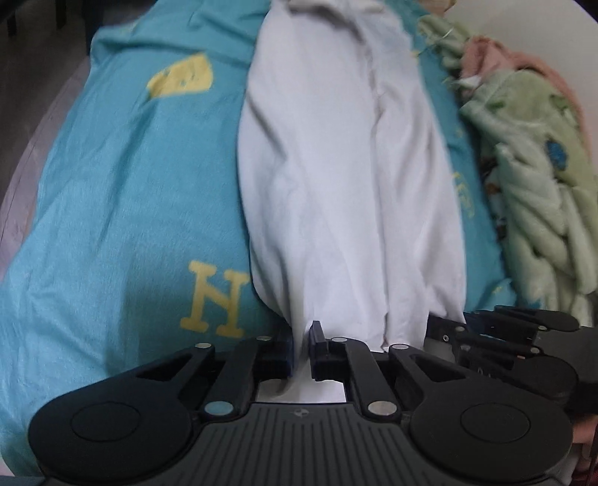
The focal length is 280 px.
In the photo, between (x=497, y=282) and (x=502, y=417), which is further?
(x=497, y=282)

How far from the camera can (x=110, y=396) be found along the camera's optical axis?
5.5 centimetres

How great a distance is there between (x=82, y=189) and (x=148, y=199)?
0.053 m

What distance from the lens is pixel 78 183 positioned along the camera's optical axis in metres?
0.143

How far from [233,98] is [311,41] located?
0.446 feet

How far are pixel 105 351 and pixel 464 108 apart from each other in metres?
0.676

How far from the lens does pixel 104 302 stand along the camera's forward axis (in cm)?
14.4

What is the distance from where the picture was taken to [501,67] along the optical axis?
0.403 meters

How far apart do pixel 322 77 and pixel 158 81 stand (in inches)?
6.23

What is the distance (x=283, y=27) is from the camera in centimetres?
23.0

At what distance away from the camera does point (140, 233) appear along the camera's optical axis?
16.5 cm

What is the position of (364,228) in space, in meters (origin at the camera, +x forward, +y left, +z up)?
(0.220, -0.051, 0.027)

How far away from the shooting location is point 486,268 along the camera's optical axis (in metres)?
0.378

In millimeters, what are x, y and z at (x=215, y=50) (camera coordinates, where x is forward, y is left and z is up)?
(212, 87, 213)

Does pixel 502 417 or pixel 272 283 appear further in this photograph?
pixel 272 283

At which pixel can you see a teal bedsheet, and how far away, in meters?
(123, 194), 0.163 meters

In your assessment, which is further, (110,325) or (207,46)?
(207,46)

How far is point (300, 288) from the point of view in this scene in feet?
0.489
